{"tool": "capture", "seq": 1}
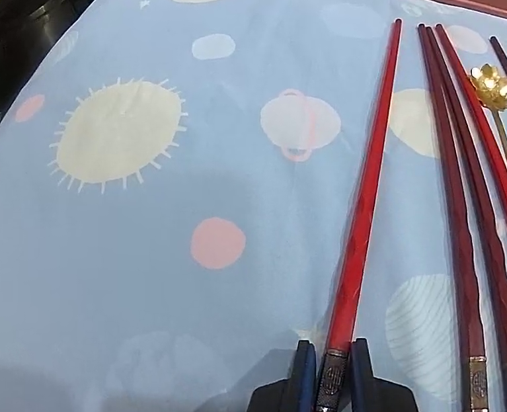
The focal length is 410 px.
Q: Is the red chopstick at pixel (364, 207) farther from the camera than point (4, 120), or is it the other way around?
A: point (4, 120)
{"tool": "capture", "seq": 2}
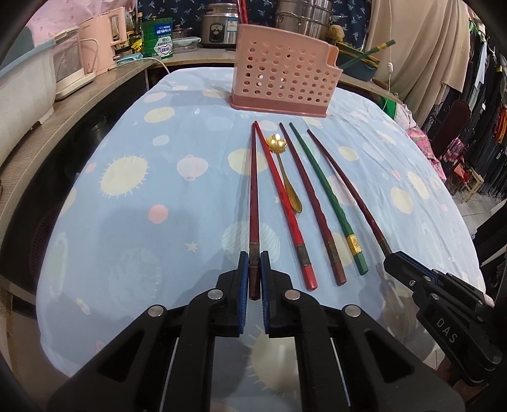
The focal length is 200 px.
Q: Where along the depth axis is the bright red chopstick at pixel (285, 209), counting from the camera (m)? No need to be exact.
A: 0.18 m
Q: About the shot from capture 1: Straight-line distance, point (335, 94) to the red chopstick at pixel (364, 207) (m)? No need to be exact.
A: 0.06 m
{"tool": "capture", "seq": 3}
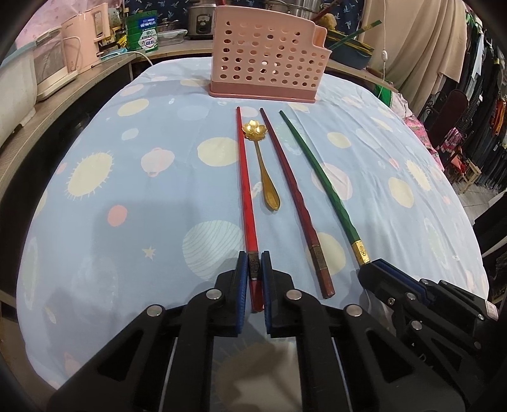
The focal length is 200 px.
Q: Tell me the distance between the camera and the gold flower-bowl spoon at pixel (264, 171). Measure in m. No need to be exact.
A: 0.18 m
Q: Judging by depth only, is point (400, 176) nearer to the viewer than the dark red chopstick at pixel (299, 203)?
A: no
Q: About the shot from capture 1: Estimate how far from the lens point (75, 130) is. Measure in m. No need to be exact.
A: 0.18 m
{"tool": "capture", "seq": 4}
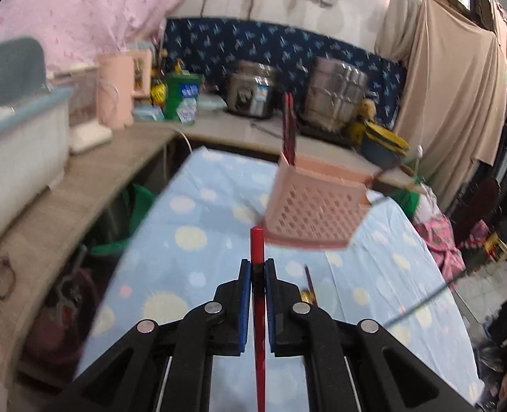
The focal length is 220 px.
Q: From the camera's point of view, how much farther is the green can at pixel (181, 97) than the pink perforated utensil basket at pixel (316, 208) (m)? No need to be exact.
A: 0.32 m
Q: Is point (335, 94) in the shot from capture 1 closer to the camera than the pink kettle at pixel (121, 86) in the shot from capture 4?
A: yes
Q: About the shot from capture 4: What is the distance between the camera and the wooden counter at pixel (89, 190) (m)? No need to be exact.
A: 0.32 m
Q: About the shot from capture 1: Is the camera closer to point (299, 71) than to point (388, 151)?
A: no
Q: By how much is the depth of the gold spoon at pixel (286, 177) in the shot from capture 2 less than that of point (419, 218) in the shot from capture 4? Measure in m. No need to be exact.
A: 0.67 m
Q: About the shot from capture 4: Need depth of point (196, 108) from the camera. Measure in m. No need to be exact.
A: 0.73 m
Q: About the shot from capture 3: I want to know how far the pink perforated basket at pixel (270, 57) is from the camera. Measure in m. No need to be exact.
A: 0.22 m
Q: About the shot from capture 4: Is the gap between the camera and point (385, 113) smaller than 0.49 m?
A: no
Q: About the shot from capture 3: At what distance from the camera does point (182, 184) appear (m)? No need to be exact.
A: 0.16 m
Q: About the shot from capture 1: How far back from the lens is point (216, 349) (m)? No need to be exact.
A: 0.12 m
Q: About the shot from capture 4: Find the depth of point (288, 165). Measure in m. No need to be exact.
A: 0.30 m
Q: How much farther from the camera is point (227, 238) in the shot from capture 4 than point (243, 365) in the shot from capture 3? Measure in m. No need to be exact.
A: 0.28 m
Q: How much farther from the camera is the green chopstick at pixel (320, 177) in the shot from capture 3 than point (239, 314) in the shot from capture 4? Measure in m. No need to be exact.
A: 0.11 m
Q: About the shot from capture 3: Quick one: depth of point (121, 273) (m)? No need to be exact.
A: 0.11 m
